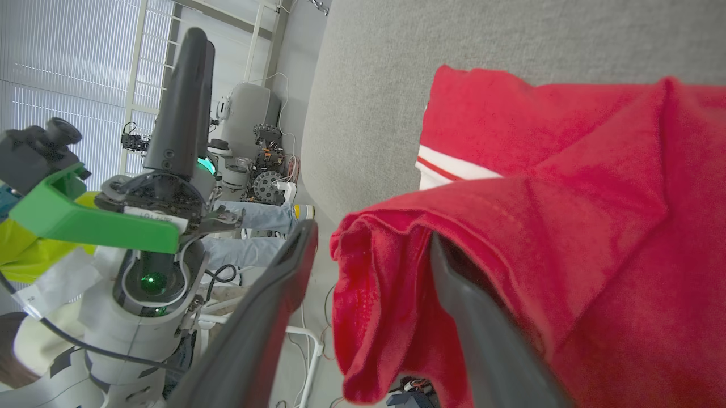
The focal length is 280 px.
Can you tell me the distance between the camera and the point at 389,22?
0.240 metres

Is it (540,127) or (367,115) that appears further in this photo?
(367,115)

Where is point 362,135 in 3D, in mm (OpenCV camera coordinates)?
(0, -66, 269)

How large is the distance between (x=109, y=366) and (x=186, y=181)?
24.5cm

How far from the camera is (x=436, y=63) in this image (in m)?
0.187

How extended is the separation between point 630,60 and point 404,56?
15.1cm

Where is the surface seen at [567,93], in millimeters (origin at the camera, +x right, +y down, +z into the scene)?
(88, -47, 117)

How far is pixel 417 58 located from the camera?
0.670 feet

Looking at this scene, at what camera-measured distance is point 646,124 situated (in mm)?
92

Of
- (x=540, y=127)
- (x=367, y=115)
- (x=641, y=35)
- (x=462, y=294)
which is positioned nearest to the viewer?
(x=462, y=294)

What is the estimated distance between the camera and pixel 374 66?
25.6cm

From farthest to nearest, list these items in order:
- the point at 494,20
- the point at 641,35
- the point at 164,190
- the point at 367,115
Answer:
the point at 367,115 > the point at 164,190 > the point at 494,20 > the point at 641,35

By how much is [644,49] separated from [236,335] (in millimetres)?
159

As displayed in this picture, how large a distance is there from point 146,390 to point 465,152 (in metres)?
0.406

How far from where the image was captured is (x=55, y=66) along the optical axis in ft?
5.487

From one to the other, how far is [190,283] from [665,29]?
0.296 meters

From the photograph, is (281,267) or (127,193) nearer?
(281,267)

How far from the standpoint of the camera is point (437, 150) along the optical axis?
0.182 metres

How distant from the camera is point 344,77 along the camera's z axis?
0.312 metres

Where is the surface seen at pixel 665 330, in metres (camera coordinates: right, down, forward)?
(0.103, 0.043, 0.088)

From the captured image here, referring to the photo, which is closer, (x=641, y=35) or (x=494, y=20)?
(x=641, y=35)

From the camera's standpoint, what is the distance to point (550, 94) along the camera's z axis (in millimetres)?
122

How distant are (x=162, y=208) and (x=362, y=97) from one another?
0.193 meters
